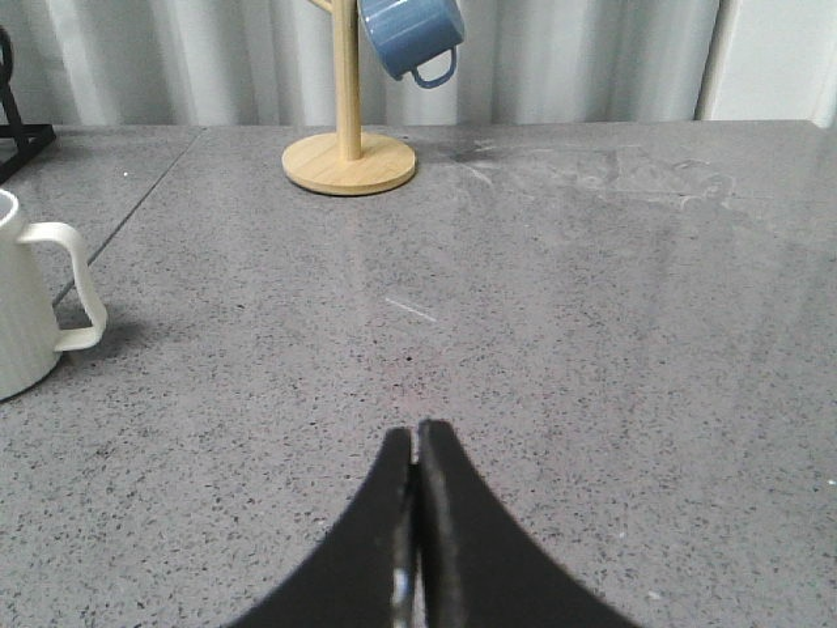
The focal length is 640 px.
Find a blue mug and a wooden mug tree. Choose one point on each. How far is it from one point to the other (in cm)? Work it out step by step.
Blue mug: pixel (411, 32), depth ≈ 51.9 cm
Wooden mug tree: pixel (349, 162), depth ≈ 59.8 cm
Difference in the image plane ≈ 10.5 cm
Depth difference = 59.8 − 51.9 = 7.9 cm
Straight-line distance = √(difference in the image plane² + depth difference²) = √(10.5² + 7.9²) = 13.1 cm
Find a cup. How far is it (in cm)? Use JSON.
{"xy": [33, 343], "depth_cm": 35.2}
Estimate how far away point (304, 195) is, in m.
0.57
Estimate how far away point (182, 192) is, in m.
0.57
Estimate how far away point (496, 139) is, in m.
0.69
